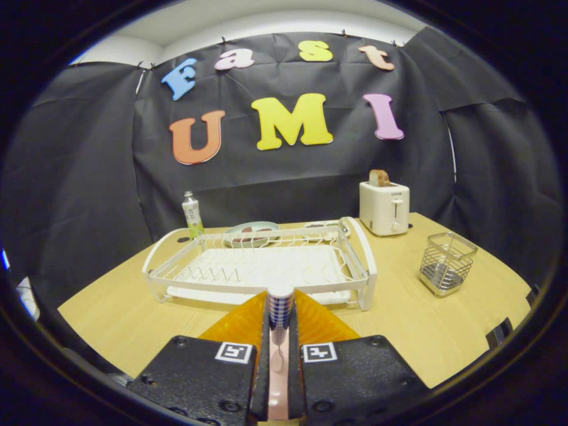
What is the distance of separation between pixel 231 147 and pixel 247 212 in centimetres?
35.4

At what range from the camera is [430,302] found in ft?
0.667

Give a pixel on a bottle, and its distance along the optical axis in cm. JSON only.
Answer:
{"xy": [192, 215], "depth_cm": 60.1}

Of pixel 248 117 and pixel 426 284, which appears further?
pixel 248 117

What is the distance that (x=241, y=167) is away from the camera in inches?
32.44

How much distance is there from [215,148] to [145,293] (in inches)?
29.25

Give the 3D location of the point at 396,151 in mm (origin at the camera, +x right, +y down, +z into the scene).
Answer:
(550, -347, 766)

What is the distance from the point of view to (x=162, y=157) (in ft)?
2.648

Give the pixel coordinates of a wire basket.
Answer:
[446,263]

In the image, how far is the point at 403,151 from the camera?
2.499ft

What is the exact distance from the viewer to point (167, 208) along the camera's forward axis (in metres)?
0.887

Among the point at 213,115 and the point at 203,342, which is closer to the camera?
the point at 203,342

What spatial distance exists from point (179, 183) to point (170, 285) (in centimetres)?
72.6

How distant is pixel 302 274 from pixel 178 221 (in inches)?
32.04

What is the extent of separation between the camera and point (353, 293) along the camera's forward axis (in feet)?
0.960

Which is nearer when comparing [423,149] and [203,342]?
[203,342]

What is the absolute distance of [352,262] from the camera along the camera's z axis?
34.5cm

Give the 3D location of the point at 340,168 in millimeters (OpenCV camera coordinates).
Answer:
(252, -229, 805)

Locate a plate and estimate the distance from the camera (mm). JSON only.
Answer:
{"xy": [252, 233], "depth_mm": 503}

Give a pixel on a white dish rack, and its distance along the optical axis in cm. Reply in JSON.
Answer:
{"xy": [259, 269], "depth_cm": 41.5}

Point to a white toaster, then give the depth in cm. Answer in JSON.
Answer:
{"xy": [385, 207], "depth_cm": 51.0}

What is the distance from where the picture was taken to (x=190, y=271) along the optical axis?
0.406m
